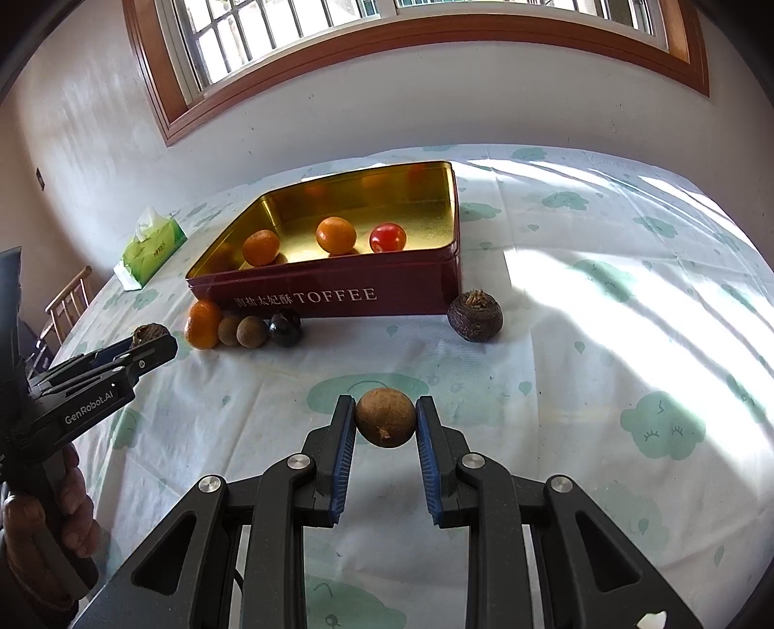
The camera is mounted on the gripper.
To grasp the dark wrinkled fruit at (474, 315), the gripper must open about 1.3 inches.
